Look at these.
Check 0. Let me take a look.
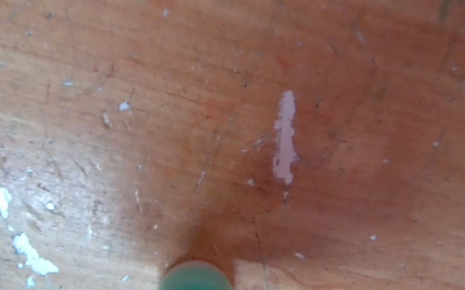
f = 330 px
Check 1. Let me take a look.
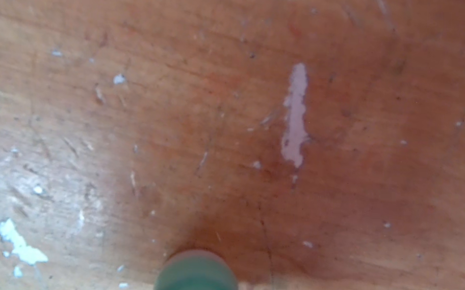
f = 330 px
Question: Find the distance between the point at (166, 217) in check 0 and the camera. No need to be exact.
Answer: about 11 cm

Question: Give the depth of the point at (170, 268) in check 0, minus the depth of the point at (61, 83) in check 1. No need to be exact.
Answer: 3 cm

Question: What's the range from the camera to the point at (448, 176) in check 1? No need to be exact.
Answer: about 11 cm

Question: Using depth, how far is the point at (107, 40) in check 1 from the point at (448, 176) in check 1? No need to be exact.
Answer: about 11 cm

